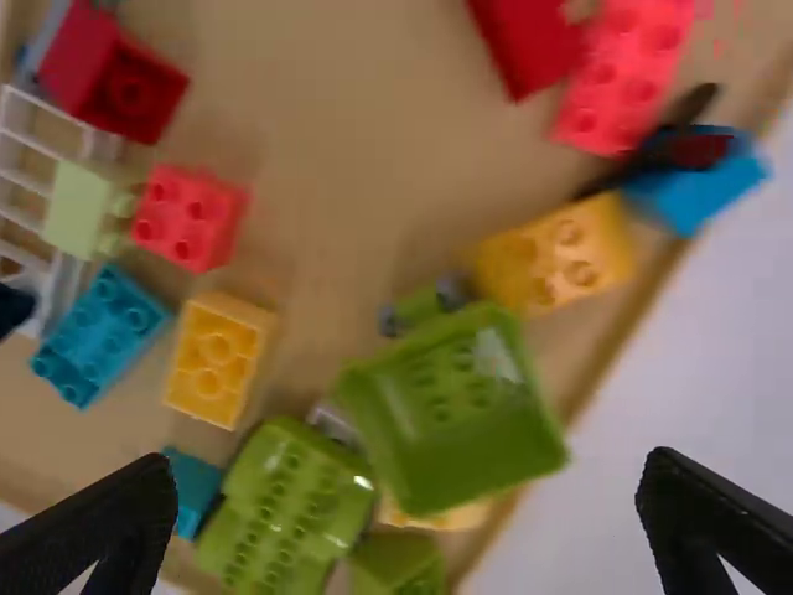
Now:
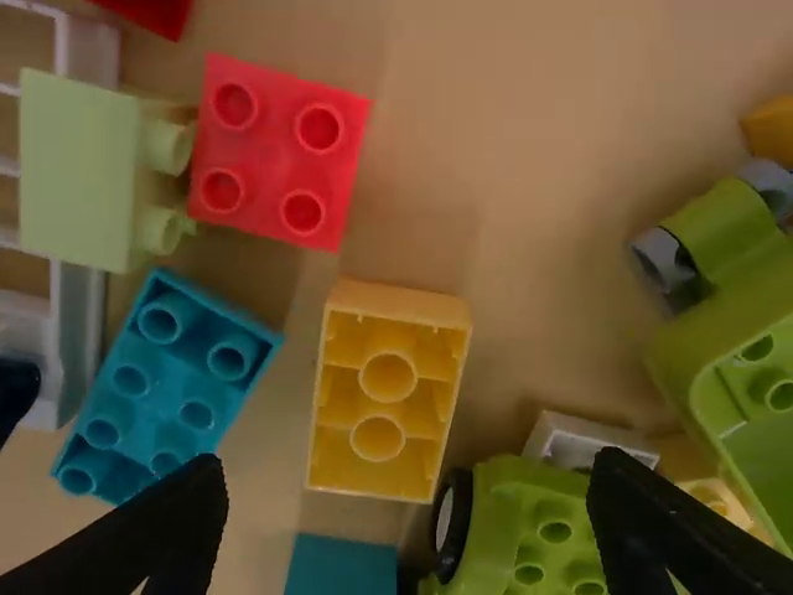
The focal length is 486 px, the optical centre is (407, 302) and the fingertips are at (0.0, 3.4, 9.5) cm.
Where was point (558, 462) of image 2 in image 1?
[321, 430]
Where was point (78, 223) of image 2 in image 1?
[70, 233]
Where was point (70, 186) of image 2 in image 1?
[69, 215]
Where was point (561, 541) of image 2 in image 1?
[295, 469]
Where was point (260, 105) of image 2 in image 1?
[173, 194]
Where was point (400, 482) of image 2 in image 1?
[215, 414]
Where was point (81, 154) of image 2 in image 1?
[78, 201]
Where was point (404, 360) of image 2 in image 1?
[226, 341]
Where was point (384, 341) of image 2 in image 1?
[218, 328]
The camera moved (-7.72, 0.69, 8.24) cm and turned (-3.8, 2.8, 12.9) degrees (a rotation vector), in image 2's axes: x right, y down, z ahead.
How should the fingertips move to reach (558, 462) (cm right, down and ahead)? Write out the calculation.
In image 1: (321, 430)
Lens distortion: small
Without the rotation = (321, 430) rotated by (3.8, -2.8, -12.9) degrees = (325, 416)
Disparity in x = 325 - 558 = -233 px
Pixels from centre = 325 - 407 = -82 px
Depth = (focal length * move right - pixels from centre * move ahead) / disparity = (486 * (-7.72) - (-82) * 8.24) / (-233) = (-3751.92 - (-675.68)) / (-233) = -3076.24 / (-233) = 13.2 cm
Right of the camera = (x - centre x) * depth / focal length = (558 - 407) * 13.2 / 486 = 4.1 cm
Down from the camera = (y - centre y) * depth / focal length = (462 - 302) * 13.2 / 486 = 4.3 cm
Offset = (right, down, depth) - fingertips = (4.1, 4.3, 13.2) - (0.0, 3.4, 9.5) = (4.1, 0.9, 3.7) cm
Is that point where the fingertips would close? no
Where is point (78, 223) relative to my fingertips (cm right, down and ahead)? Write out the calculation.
In image 1: (70, 233)
Lens distortion: too large to triangulate
Depth ~ 8.8 cm
Right of the camera = (x - centre x) * depth / focal length = (78 - 407) * 8.8 / 486 = -6.0 cm
Down from the camera = (y - centre y) * depth / focal length = (223 - 302) * 8.8 / 486 = -1.4 cm
Offset = (right, down, depth) - fingertips = (-6.0, -1.4, 8.8) - (0.0, 3.4, 9.5) = (-6.0, -4.8, -0.7) cm
Is that point where the fingertips would close? no
